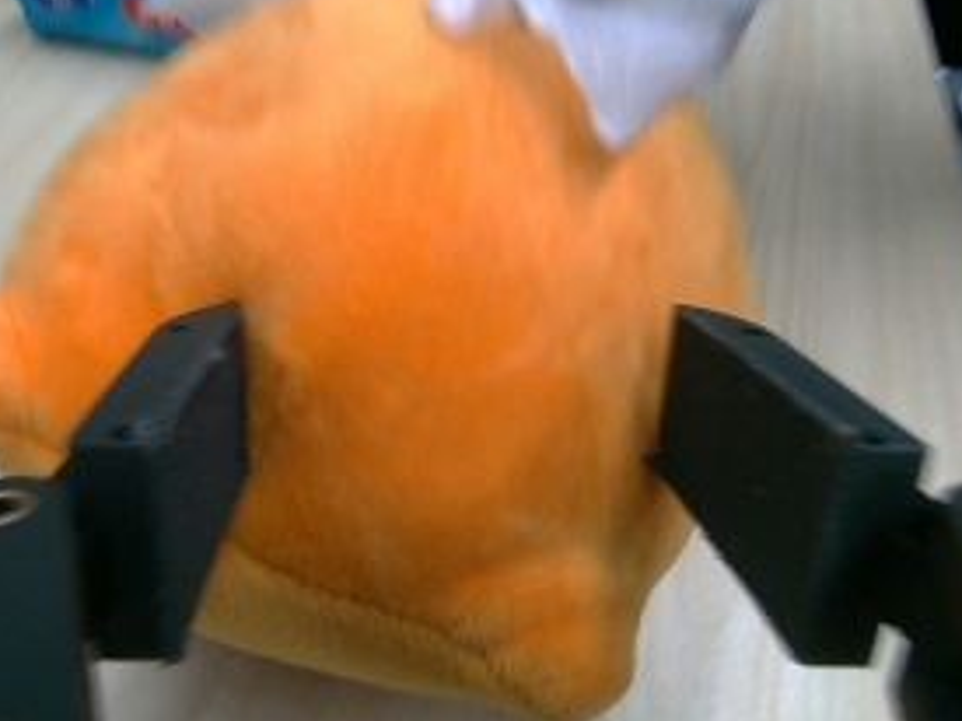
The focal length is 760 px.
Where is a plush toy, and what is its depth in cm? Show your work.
Position in the image: (355, 176)
Opposite edges: (58, 172), (651, 472)
Size in pixels = √((651 − 58)² + (472 − 172)²) = 665 px
Physical size ≈ 8.4 cm
Depth = focal length × physical size ÷ size in pixels = 760 × 8.4 ÷ 665 = 9.6 cm
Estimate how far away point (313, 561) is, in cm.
8.8
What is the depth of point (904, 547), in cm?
6.5
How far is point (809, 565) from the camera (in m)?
0.068
